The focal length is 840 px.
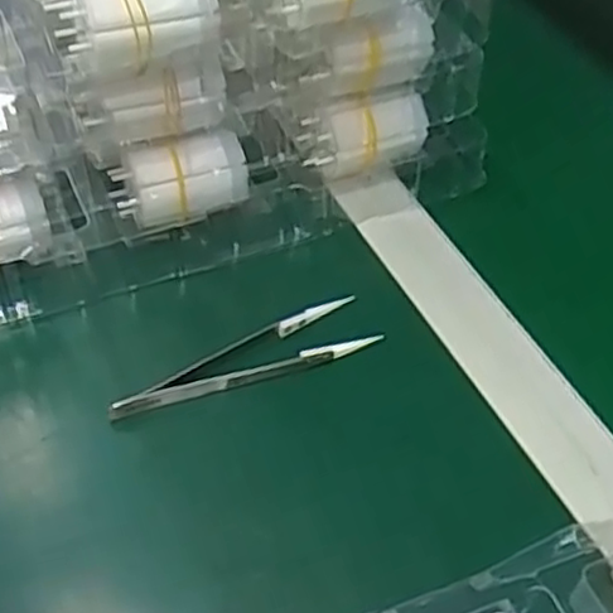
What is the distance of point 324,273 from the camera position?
0.419 m

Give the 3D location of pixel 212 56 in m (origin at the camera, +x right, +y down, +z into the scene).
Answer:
(-0.042, -0.108, 0.372)

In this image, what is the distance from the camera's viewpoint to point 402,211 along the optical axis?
44.8 cm

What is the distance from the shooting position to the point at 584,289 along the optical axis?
1.083 meters

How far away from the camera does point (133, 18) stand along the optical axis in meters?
0.343

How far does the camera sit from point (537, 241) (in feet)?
3.394

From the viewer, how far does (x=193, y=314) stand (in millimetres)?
417

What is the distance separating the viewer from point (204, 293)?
0.413 meters

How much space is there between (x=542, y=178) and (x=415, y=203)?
1.956 feet

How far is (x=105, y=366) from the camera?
1.383 feet

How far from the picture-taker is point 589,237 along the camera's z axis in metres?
1.078

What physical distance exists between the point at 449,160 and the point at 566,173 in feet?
1.966

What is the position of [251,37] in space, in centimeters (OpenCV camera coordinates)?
(-2.5, -11.8, 37.8)

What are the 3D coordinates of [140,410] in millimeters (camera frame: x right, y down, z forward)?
(-71, 45, 351)
